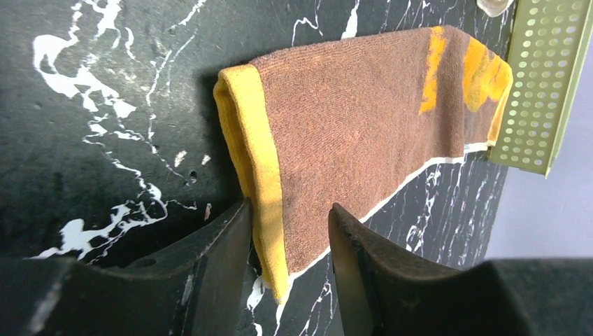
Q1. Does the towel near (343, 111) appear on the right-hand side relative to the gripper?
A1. yes

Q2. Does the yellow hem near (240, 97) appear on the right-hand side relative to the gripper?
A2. no

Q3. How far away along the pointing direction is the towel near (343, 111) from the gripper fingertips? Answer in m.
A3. around 0.059 metres

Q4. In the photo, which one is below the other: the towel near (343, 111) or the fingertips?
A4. the fingertips

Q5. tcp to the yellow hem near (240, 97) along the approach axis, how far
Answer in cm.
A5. around 1.6 centimetres

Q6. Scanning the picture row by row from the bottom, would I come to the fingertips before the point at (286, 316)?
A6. no

